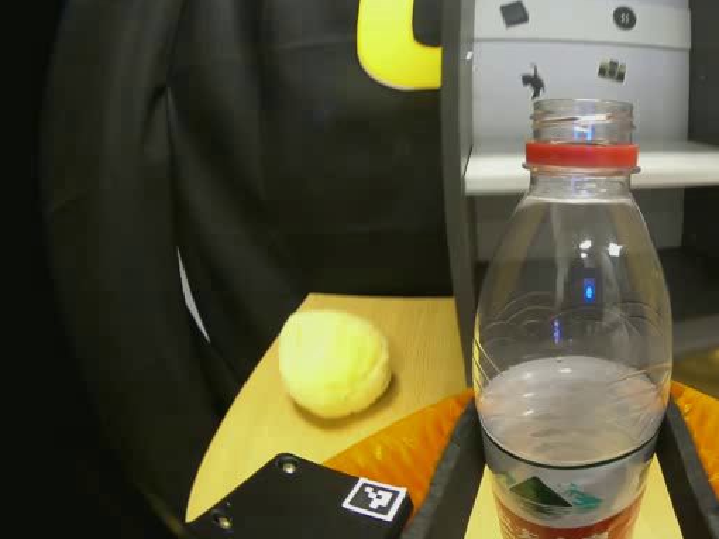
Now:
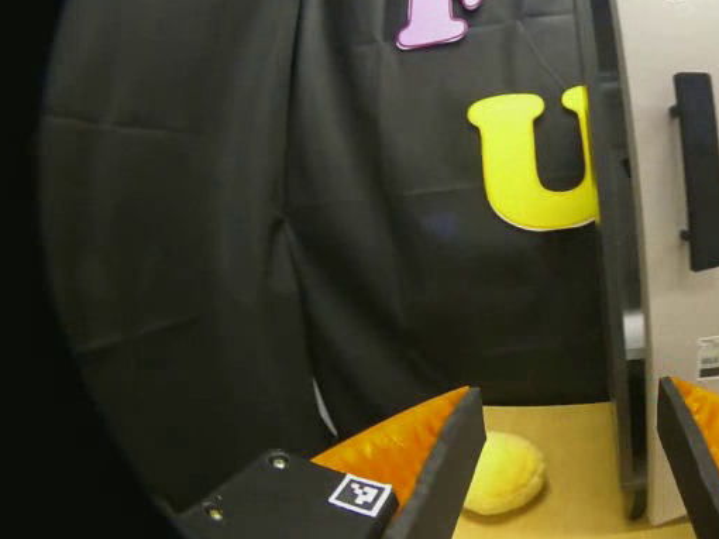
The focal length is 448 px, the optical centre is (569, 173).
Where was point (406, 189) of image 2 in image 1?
[279, 45]
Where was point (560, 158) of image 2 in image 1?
[431, 14]
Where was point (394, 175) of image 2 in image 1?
[269, 31]
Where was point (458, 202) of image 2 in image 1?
[327, 57]
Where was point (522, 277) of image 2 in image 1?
[382, 143]
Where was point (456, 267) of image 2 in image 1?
[318, 130]
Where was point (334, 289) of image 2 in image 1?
[199, 160]
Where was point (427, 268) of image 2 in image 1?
[289, 132]
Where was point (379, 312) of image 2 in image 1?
[239, 183]
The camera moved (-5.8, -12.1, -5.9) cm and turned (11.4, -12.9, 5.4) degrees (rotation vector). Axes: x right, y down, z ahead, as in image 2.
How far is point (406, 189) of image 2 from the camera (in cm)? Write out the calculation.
Same point in image 1: (279, 45)
Lens distortion: too large to triangulate
Depth by eye ≈ 92.8 cm
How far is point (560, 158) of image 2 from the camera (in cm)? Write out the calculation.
Same point in image 1: (431, 14)
Lens distortion: too large to triangulate
Depth by eye ≈ 89.2 cm
